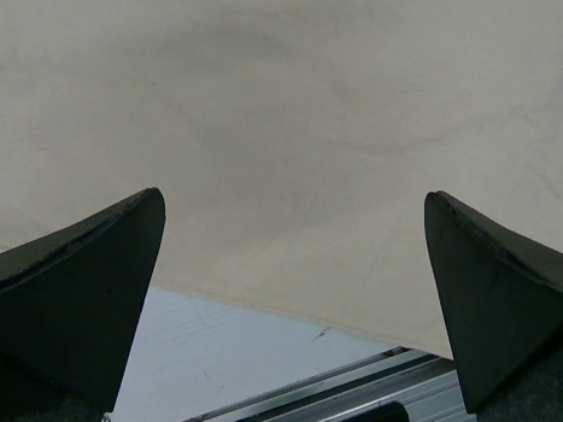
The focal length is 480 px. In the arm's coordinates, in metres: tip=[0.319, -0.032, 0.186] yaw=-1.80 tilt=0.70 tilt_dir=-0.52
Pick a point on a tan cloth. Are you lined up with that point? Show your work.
Tan cloth: pixel (301, 42)
Where the gripper would land if it went straight down: (246, 115)
Offset right in the image ≈ 0.036 m
Offset up in the image ≈ 0.046 m
Image right, in the arm's axes = (cos(yaw), sin(yaw)) = (cos(-1.80), sin(-1.80)) = (-0.227, -0.974)
Image up, in the arm's axes = (-sin(yaw), cos(yaw)) = (0.974, -0.227)
Move = offset right * image right + offset up * image up = 0.036 * (-0.227, -0.974) + 0.046 * (0.974, -0.227) = (0.037, -0.046) m
Target = tip + move = (0.319, -0.032) + (0.037, -0.046) = (0.356, -0.078) m
Length of the move = sqrt(0.037^2 + (-0.046)^2) = 0.059 m
Lined up (within 0.02 m)? 0.059 >= 0.02, so no
